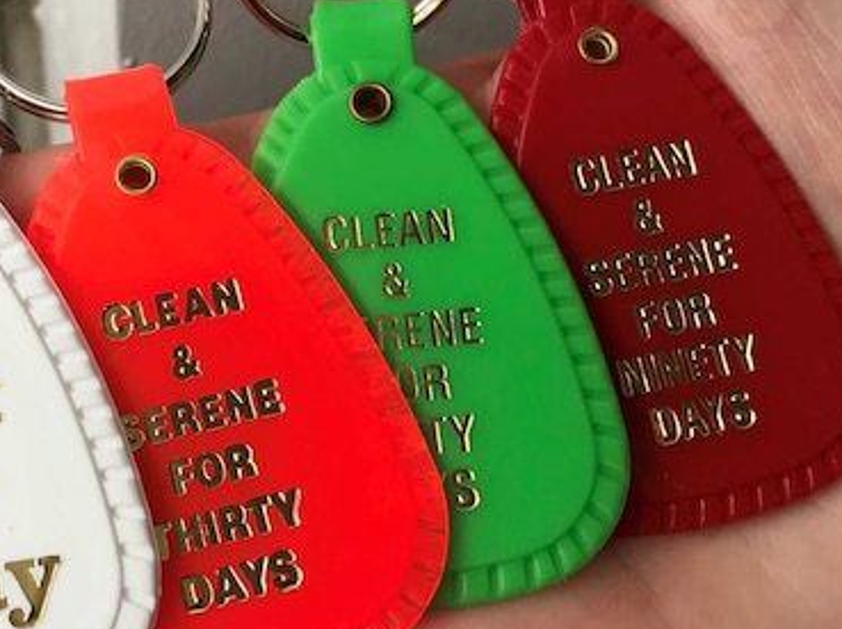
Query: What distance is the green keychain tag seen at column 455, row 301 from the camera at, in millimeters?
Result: 210mm
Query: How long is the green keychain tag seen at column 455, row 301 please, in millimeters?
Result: 69mm
